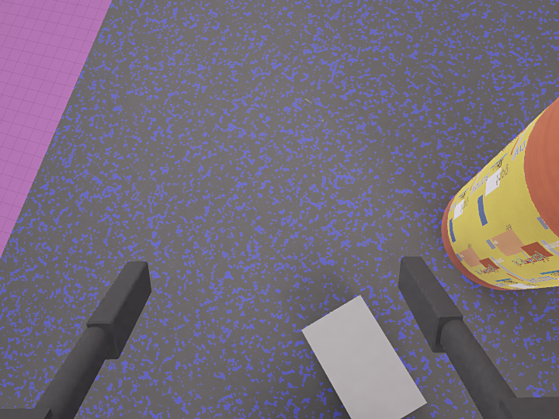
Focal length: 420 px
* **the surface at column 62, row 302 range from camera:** 279 mm
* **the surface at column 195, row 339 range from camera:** 262 mm
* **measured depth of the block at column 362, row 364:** 210 mm
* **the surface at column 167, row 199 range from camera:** 286 mm
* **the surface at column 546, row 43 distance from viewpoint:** 276 mm
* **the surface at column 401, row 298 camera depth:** 251 mm
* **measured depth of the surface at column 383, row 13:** 297 mm
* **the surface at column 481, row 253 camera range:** 203 mm
